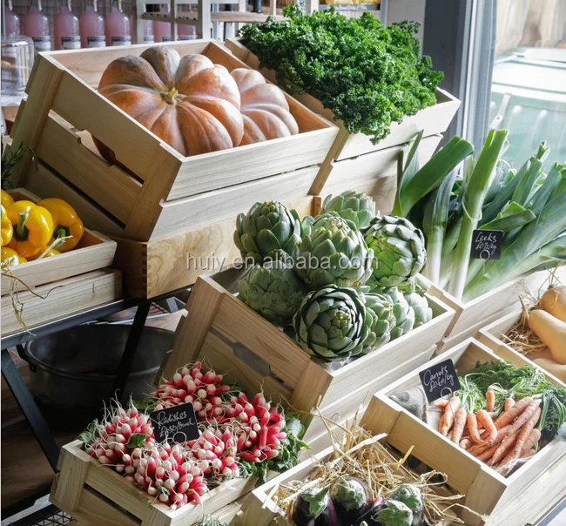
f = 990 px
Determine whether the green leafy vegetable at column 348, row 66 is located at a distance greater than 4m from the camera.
No
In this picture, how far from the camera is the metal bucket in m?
2.03m
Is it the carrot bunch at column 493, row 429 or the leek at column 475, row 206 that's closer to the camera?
The carrot bunch
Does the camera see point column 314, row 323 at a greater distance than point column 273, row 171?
No
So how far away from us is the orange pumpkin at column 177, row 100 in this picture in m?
1.82m
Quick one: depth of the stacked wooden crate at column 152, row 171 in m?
1.68m
